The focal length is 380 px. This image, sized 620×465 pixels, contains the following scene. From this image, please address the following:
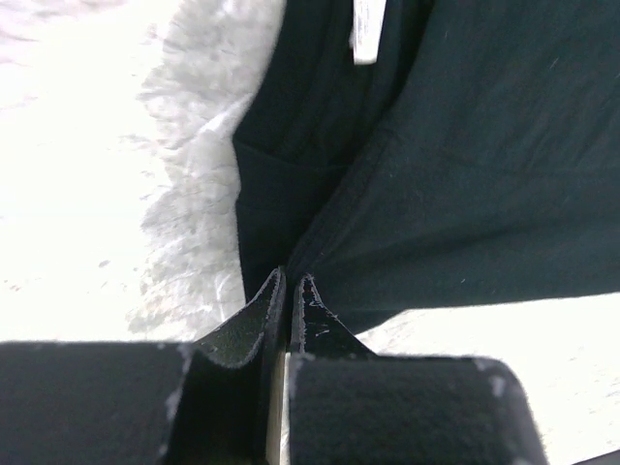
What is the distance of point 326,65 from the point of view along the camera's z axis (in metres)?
0.153

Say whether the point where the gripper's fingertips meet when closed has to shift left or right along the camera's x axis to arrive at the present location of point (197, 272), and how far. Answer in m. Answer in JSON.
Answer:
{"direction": "left", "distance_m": 0.046}

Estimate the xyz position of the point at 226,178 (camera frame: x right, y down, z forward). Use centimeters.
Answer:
(-3.5, -2.4, 16.1)

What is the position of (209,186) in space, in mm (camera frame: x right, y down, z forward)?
(-42, -21, 160)

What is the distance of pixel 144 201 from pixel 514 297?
0.727ft

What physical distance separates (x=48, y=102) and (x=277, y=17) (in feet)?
0.286

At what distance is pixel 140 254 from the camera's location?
0.164 metres

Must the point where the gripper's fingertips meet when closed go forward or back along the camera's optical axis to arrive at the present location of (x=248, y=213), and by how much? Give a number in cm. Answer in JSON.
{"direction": "forward", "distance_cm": 2.0}

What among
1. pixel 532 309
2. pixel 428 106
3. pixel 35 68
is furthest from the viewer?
pixel 532 309

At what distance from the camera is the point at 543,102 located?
189mm

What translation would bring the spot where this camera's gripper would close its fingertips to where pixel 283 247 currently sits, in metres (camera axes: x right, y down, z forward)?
(-0.006, -0.012, 0.032)

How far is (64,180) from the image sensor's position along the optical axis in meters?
0.143

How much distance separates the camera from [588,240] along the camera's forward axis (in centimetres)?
23.0

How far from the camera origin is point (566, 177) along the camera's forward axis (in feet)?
0.686

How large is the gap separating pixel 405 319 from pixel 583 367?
0.201 meters

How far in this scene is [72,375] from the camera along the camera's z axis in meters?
0.032

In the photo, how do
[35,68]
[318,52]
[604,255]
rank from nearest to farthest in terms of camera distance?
[35,68]
[318,52]
[604,255]

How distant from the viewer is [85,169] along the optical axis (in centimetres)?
14.4

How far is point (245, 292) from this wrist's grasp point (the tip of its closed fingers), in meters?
0.044

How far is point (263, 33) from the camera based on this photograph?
0.142 meters

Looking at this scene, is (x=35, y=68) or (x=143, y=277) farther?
(x=143, y=277)

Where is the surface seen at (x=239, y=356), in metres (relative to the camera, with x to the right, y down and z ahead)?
(-0.013, 0.023, 0.070)

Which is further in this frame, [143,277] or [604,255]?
[604,255]

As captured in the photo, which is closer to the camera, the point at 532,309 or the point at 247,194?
the point at 247,194

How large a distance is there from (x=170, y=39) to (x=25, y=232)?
0.093 m

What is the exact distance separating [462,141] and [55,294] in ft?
0.657

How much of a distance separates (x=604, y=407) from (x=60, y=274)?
1.489 ft
